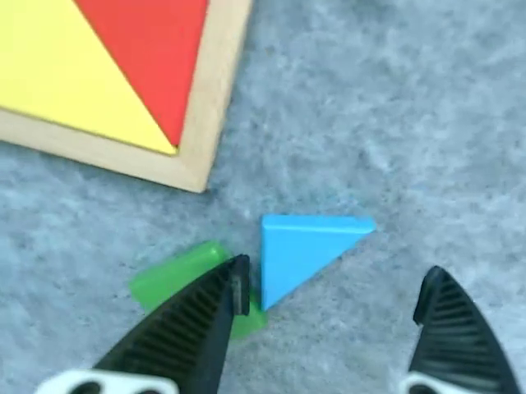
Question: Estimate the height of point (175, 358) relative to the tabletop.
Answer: Its height is 4.7 centimetres.

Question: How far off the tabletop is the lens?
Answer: It's 10.6 centimetres up.

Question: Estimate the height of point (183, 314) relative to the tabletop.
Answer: It's 3.4 centimetres up.

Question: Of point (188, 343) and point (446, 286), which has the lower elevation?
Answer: Point (446, 286) is lower.

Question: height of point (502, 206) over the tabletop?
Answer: Its height is 0.0 centimetres.

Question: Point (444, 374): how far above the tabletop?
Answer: It's 4.9 centimetres up.

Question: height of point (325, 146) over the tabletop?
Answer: Its height is 0.0 centimetres.

